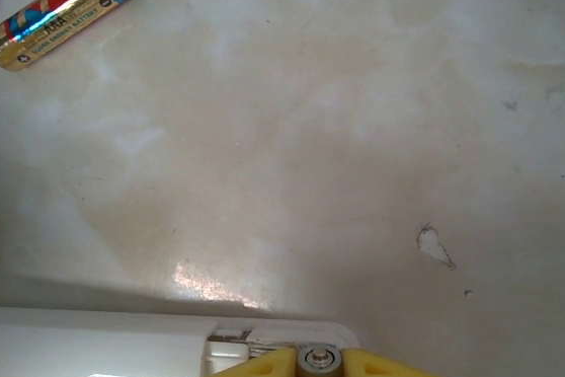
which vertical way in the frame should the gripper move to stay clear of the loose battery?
down

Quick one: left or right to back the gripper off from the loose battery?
right

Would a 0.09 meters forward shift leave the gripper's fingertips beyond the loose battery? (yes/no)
yes

